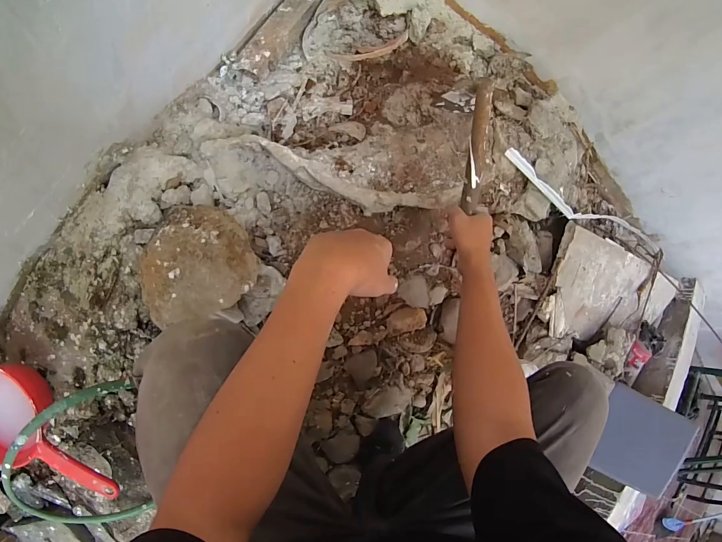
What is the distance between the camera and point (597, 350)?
77.2 cm

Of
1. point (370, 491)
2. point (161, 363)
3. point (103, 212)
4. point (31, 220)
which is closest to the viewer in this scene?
point (161, 363)

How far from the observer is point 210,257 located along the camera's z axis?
0.48m

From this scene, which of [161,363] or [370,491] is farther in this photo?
[370,491]

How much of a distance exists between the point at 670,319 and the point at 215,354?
4.001 feet

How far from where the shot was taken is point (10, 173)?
0.28 meters

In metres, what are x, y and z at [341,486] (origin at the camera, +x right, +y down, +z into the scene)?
(-0.033, 0.429, 0.677)

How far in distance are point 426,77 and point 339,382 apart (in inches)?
24.14

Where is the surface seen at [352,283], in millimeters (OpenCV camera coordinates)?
(-7, 10, 316)

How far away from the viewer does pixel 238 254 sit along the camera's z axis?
513 mm

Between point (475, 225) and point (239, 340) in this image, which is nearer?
point (239, 340)

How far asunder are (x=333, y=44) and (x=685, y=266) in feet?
3.87

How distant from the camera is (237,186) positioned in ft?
1.91

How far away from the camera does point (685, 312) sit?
0.85 m

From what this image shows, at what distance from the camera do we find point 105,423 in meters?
0.51

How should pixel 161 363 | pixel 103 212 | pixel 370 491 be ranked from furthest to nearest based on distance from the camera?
pixel 370 491
pixel 103 212
pixel 161 363

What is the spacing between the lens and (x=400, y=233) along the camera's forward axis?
657mm

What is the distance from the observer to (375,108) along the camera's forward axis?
2.303 feet

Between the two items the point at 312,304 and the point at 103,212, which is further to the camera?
the point at 103,212

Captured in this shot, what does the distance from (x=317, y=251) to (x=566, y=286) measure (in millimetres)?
650

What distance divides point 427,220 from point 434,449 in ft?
1.26

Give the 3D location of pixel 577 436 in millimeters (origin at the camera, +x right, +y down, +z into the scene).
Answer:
(259, 204, 377)

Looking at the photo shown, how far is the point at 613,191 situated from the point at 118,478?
1.24 m
